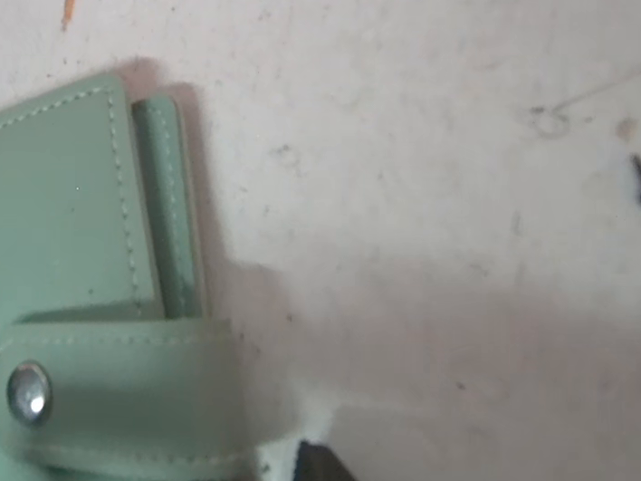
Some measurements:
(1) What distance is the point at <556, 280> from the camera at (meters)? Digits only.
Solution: 0.10
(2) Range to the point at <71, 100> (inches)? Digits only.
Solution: 4
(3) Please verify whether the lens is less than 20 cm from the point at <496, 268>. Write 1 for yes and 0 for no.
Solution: 1
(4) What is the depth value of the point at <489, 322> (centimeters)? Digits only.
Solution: 10
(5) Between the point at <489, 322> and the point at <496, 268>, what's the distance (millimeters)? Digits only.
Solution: 7
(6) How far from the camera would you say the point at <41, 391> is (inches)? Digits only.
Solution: 4
